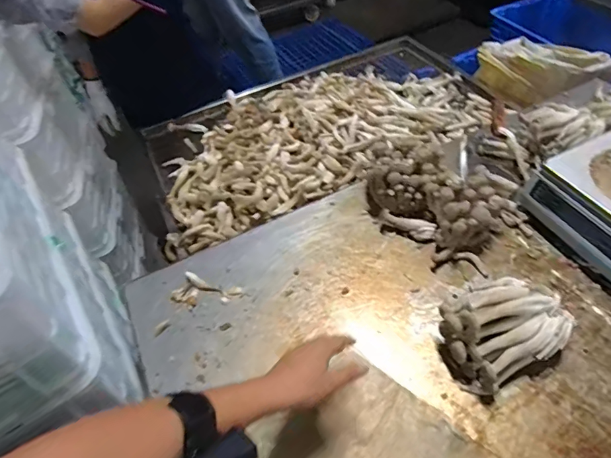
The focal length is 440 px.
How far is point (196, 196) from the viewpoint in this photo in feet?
3.67

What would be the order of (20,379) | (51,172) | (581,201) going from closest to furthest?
(20,379)
(581,201)
(51,172)

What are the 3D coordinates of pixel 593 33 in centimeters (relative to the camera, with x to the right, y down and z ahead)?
(119.6, -81.3, 174.0)

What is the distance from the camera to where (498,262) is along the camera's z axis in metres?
0.74

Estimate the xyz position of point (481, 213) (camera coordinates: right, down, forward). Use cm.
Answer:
(29.6, -2.6, 73.1)

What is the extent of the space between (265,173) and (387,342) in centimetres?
50.7

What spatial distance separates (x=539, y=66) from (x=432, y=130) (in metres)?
0.40

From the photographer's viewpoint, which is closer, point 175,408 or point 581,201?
point 175,408

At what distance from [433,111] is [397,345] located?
70.1 cm

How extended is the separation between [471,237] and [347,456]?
0.40 m

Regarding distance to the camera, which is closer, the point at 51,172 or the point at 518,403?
the point at 518,403

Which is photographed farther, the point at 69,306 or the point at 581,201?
the point at 581,201

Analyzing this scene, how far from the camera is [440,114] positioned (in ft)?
3.73

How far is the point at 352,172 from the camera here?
102.9 cm

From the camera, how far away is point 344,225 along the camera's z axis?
0.84 meters

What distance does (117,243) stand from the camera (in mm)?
1275

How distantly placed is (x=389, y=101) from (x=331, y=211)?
1.611ft

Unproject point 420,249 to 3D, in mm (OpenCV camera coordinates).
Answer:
(208, 36, 789)

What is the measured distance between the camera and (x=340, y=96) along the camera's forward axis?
4.039 feet

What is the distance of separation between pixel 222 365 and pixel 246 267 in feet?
0.61

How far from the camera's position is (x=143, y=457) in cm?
38.6

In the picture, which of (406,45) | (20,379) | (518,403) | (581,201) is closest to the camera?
(20,379)

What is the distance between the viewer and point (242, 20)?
2102 millimetres
